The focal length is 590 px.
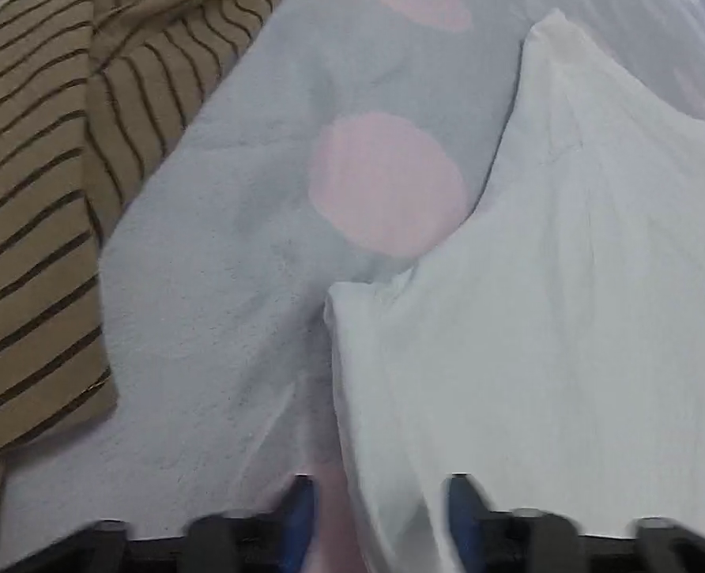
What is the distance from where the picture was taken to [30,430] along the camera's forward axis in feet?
0.441

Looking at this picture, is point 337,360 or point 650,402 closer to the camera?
point 337,360

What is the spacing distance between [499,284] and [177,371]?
0.478ft

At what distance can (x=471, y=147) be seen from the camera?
0.288 m

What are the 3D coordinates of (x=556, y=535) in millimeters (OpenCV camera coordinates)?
(34, 41, 88)

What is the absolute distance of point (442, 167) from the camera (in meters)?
0.270

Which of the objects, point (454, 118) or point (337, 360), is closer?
point (337, 360)

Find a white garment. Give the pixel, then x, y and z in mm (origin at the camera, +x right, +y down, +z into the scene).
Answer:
[581,328], at (110, 19, 271)

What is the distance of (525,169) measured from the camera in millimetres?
302

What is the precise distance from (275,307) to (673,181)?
0.337m

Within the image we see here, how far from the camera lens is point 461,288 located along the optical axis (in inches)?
9.63

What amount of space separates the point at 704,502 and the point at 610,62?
34.6 centimetres

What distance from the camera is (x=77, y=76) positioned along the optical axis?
174mm

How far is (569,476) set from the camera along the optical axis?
0.758ft

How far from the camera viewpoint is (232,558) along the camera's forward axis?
0.081 metres

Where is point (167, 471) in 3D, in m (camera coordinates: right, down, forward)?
(-0.056, 0.054, 0.165)

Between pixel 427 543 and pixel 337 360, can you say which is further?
pixel 337 360

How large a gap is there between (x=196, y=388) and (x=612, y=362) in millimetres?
202
